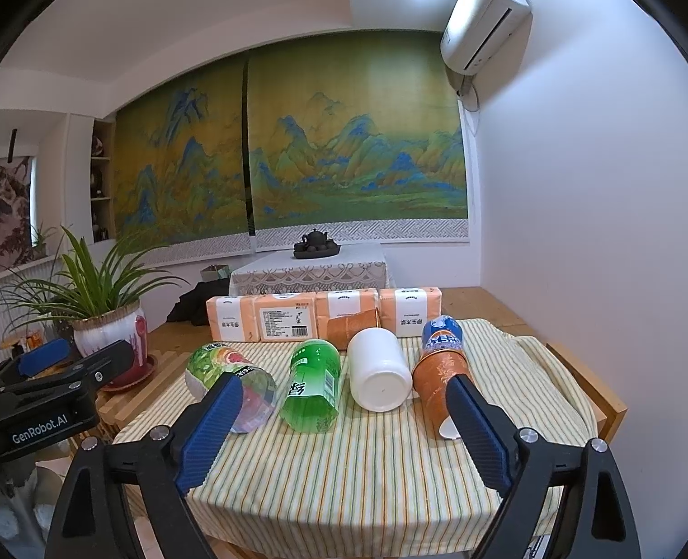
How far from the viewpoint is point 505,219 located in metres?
1.39

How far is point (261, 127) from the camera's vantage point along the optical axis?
1.73m

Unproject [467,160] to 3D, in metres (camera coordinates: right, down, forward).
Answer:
(0.849, -0.837, 1.668)

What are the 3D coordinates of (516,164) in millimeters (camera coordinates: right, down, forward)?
(891, -616, 1162)

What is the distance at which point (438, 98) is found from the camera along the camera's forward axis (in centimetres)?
157.3

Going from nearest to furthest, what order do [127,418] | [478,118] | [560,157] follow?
[127,418], [560,157], [478,118]

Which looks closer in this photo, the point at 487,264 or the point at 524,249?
the point at 524,249

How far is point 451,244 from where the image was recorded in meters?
1.83

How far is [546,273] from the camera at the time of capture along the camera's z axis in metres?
1.01

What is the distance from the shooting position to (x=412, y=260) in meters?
1.88

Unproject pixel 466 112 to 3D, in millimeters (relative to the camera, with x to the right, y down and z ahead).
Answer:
(855, -1194, 1571)

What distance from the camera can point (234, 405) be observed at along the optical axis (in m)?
0.10

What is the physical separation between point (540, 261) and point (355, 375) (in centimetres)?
118.7

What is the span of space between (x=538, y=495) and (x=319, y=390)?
0.26 m

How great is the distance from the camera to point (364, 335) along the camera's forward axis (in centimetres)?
36.4

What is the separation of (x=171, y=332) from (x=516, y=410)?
5.641ft

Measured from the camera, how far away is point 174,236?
195.3 centimetres

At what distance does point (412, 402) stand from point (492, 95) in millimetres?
1744

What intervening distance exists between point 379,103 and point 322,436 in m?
1.96

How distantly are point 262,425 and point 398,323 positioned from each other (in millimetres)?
297

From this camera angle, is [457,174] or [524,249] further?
[457,174]

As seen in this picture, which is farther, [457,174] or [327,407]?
[457,174]

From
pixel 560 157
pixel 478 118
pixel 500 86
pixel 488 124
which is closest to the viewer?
pixel 560 157
